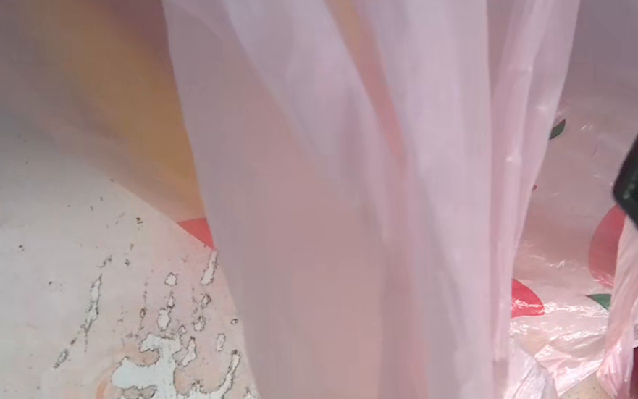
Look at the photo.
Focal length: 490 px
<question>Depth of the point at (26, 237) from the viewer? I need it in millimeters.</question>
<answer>~214 mm</answer>
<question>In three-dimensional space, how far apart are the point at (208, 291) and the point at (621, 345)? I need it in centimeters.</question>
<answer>~21.8 cm</answer>
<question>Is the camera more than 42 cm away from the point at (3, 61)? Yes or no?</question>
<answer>no</answer>
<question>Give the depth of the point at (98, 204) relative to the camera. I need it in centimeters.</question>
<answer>~22.2 cm</answer>
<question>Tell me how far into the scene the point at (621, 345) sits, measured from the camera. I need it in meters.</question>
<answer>~0.236 m</answer>
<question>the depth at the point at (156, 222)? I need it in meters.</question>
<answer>~0.227 m</answer>
